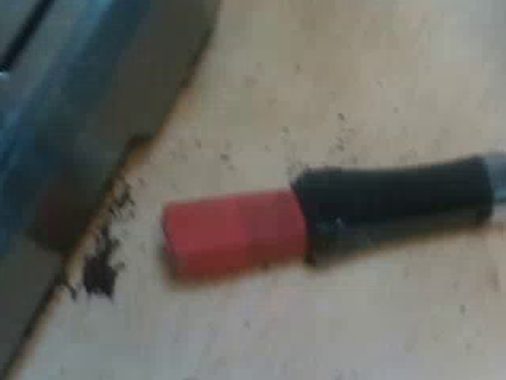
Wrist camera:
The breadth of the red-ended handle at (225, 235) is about 27 mm.
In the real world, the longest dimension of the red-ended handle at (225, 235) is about 47 mm.
